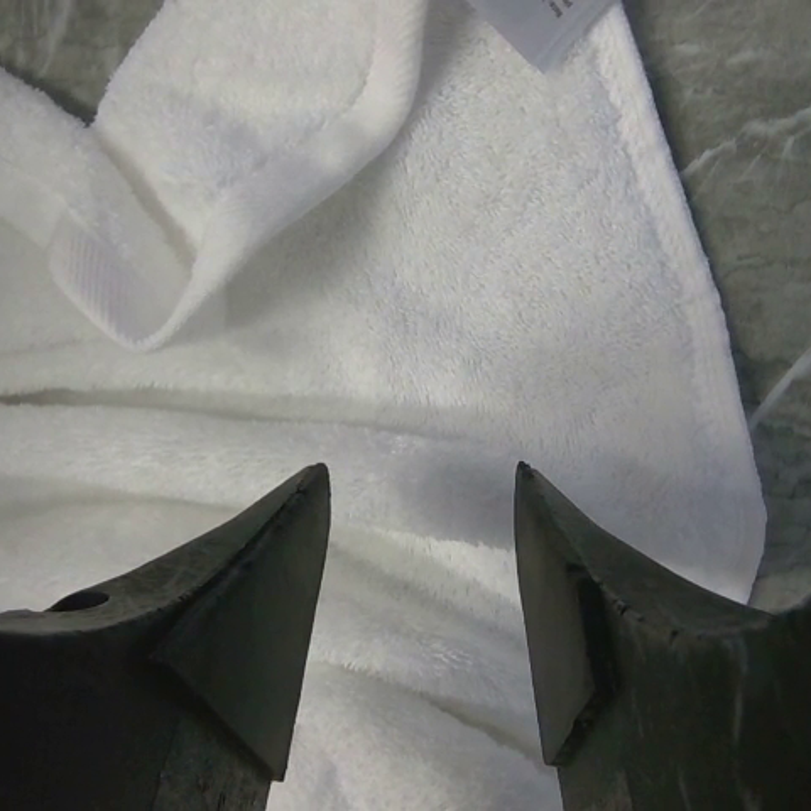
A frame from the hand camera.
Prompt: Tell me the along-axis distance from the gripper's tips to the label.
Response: Around 3.9 inches.

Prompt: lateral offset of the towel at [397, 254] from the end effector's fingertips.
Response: Left by 0.3 inches.

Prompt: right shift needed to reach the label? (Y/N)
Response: Y.

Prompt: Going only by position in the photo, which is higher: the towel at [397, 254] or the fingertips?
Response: The towel at [397, 254].

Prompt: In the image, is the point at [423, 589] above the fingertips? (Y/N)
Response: N.

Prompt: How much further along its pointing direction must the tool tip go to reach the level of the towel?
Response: Around 3.1 inches.

